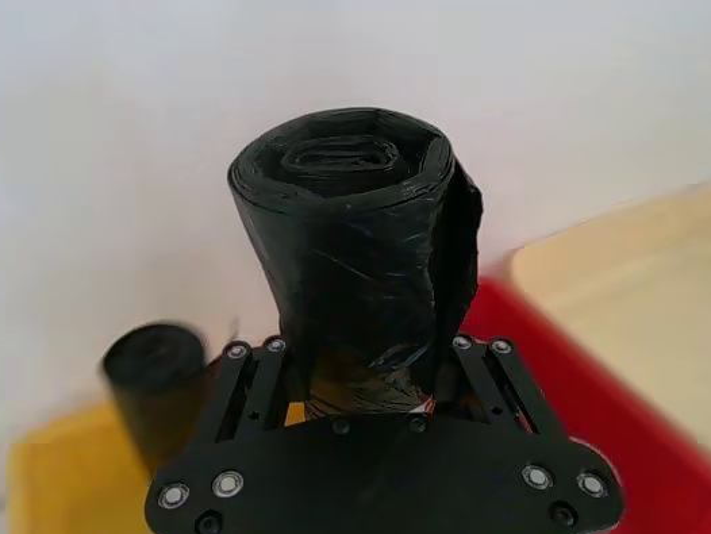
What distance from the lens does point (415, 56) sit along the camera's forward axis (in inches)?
13.09

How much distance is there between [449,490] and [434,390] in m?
0.054

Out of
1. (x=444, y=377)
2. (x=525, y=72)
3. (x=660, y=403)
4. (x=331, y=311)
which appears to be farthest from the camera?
(x=660, y=403)

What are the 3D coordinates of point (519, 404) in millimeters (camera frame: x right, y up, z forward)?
(41, -34, 133)

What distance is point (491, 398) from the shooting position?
0.133m

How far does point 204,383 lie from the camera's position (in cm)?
24.3

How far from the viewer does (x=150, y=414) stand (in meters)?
0.233

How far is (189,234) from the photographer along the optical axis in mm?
322

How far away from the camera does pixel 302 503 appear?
0.096 m

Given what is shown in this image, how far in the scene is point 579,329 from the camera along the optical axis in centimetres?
50.5

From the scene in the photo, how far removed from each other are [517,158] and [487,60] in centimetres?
9.2

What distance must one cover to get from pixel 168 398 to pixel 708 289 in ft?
1.820

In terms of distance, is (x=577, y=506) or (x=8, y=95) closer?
(x=577, y=506)

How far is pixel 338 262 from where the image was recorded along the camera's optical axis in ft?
0.370

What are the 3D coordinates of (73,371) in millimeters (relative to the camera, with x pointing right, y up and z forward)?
(-177, -65, 333)

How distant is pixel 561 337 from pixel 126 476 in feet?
1.055

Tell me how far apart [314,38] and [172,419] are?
21.3 centimetres

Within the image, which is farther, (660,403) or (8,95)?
(660,403)

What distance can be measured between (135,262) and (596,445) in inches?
12.88

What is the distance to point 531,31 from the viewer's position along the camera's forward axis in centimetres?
36.7

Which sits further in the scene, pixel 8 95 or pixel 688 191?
pixel 688 191

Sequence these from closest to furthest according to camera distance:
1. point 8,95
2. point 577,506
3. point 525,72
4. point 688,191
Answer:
point 577,506 < point 8,95 < point 525,72 < point 688,191

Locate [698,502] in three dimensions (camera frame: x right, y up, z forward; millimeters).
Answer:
(200, -137, 312)
